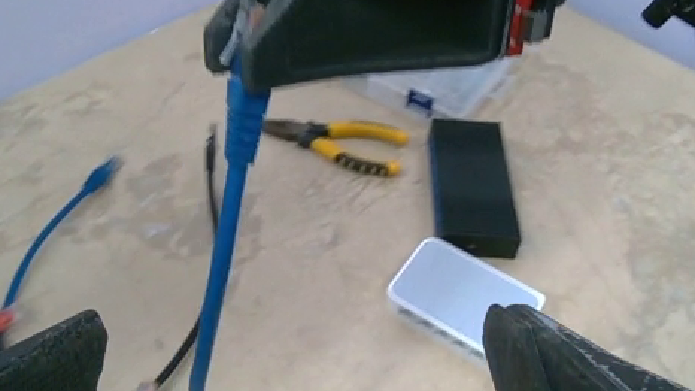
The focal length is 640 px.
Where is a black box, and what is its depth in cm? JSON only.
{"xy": [473, 203], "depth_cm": 53.6}
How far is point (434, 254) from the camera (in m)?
0.505
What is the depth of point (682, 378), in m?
0.470
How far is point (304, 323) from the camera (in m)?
0.484
